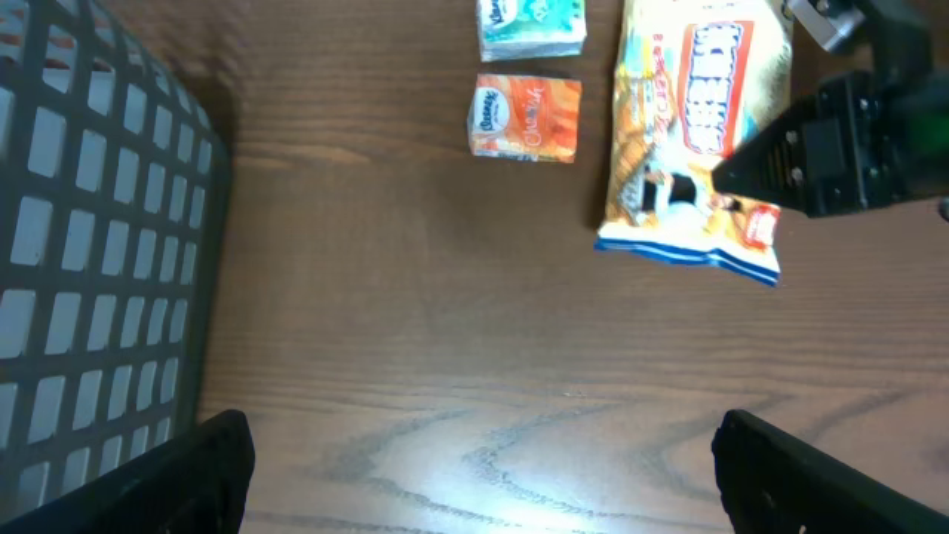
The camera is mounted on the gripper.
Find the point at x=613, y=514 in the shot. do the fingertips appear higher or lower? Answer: Higher.
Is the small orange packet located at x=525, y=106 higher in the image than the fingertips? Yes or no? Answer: Yes.
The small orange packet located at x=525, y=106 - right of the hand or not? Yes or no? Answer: Yes.
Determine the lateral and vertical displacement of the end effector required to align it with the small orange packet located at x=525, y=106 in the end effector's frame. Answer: Right by 32 mm / up by 27 mm.
